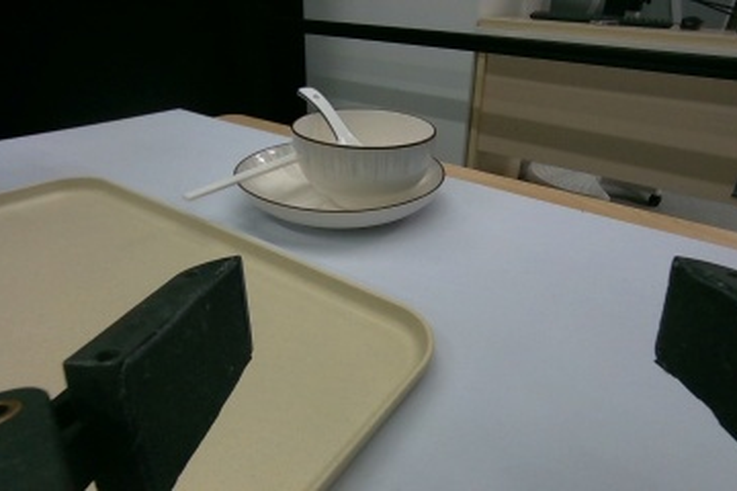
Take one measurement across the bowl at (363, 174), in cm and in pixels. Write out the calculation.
Physical span: about 9.8 cm
Opposite edges: (299, 157), (430, 157)
Span in the image = 430 - 299 = 131 px
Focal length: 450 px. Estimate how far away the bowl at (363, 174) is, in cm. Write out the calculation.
Depth = focal length * physical span / span in the image = 450 * 9.8 / 131 = 33.7 cm
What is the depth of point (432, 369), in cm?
22.5
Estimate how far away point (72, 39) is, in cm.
107.5
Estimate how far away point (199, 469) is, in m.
0.170
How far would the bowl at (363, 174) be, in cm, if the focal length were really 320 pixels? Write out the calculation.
Depth = focal length * physical span / span in the image = 320 * 9.8 / 131 = 23.9 cm
